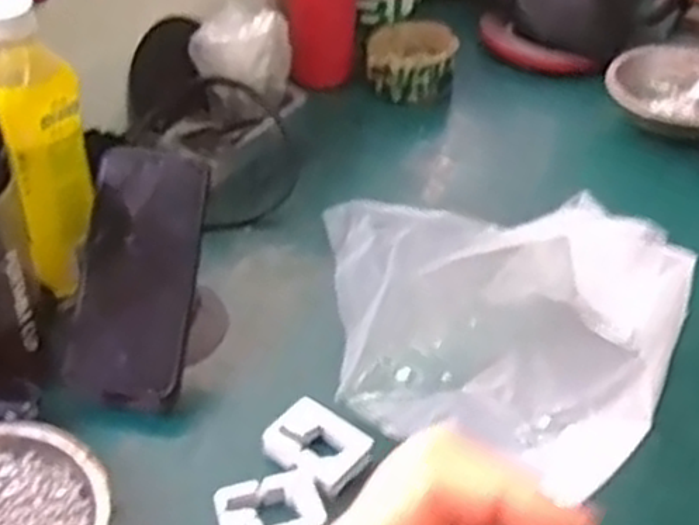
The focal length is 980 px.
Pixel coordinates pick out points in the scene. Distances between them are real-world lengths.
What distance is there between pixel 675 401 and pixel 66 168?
0.43 meters

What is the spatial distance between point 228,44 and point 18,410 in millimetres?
349

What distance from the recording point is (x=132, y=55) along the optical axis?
802 millimetres

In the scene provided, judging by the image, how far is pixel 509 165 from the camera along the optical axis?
891mm

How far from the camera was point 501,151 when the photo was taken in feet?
2.99

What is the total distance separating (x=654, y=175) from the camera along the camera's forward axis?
883 mm

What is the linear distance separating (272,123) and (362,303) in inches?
10.33

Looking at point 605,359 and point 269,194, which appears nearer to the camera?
point 605,359

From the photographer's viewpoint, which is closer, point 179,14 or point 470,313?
point 470,313

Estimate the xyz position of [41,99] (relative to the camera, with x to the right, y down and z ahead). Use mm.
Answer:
(-200, -106, 627)

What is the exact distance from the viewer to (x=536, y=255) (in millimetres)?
708

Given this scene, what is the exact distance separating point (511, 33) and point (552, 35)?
0.04m

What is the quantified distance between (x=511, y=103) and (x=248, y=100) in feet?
0.94

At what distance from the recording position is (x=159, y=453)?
2.117 feet

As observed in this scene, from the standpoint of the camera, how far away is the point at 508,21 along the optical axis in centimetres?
103.0

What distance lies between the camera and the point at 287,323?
2.352 feet

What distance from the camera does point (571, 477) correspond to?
0.52 meters

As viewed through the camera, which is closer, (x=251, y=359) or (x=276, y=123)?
(x=251, y=359)

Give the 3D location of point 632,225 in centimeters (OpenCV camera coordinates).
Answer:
(17.7, -2.3, 63.0)

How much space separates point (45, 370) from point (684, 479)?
1.341 feet

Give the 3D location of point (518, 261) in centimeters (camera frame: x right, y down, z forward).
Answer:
(11.9, -0.1, 70.5)

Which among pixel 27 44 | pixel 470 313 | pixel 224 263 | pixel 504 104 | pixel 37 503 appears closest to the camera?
pixel 37 503

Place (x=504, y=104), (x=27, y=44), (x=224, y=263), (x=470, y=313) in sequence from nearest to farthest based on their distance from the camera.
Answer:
(x=27, y=44) → (x=470, y=313) → (x=224, y=263) → (x=504, y=104)
